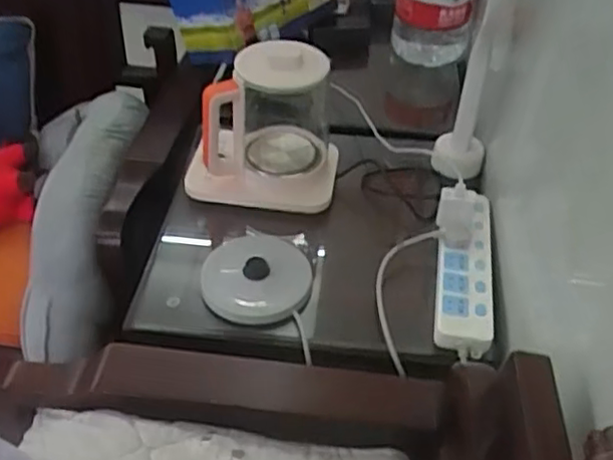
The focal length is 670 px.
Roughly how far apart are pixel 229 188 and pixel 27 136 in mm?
631

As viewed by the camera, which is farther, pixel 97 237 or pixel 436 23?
pixel 436 23

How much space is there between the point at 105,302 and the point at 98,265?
2.44 inches

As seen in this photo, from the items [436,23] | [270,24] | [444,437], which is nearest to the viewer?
[444,437]

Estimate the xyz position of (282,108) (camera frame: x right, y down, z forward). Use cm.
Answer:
(-4.1, -20.4, 113.5)

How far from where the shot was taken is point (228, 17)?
1174 mm

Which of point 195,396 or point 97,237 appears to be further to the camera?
point 97,237

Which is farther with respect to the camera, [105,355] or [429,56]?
[429,56]

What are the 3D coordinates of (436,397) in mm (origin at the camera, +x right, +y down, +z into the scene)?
(156, 199, 807)

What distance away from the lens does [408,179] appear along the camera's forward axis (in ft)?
3.660

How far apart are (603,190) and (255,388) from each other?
1.935ft

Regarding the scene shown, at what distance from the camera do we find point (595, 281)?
0.983 m

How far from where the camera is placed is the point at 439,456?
759 mm

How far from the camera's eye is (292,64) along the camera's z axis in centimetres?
95.0

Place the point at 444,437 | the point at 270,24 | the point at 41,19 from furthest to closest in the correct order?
the point at 41,19
the point at 270,24
the point at 444,437

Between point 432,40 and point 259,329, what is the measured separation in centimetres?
79.3

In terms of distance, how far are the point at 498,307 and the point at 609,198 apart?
11.13 inches

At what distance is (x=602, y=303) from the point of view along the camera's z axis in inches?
38.56

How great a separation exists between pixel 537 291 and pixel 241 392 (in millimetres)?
473

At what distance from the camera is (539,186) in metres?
1.020

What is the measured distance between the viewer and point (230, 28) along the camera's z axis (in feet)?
3.935

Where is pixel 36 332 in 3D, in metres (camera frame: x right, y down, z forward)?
(-0.437, 0.166, 1.083)

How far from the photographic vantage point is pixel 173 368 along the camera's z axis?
2.750 ft
